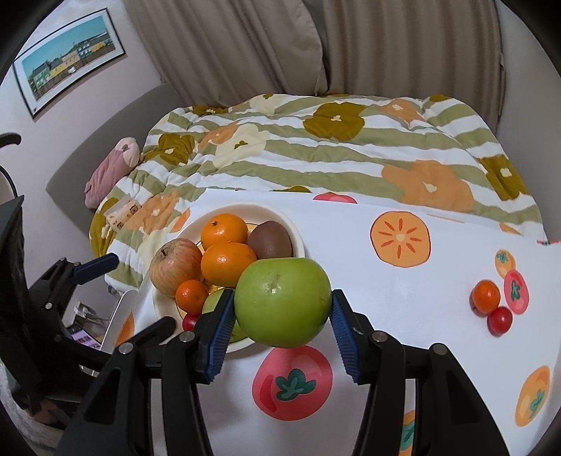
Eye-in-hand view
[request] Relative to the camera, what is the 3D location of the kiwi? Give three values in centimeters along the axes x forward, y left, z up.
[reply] [23.2, 1.2, 0.0]
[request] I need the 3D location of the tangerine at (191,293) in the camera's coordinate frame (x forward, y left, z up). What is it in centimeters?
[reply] [20.2, 9.1, -5.5]
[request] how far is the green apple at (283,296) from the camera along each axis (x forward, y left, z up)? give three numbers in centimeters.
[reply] [9.6, -0.1, -2.6]
